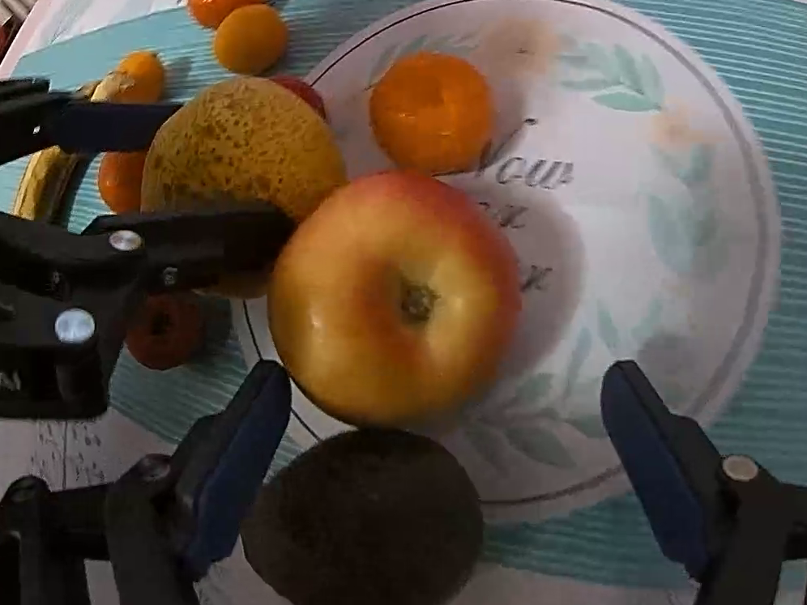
the location of the banana at (49, 171) relative to the apple at (396, 288), in camera left/right, up/down, forward/back: 21.3 centimeters left, 4.7 centimeters up and 10.5 centimeters forward
Carrying the dark brown round fruit at (369, 529) to the banana means a horizontal move to the left in the frame.
Against the dark brown round fruit at (369, 529), in depth from the camera, the banana is farther.
For the dark brown round fruit at (369, 529) versus the apple in the camera frame, the vertical direction is down.
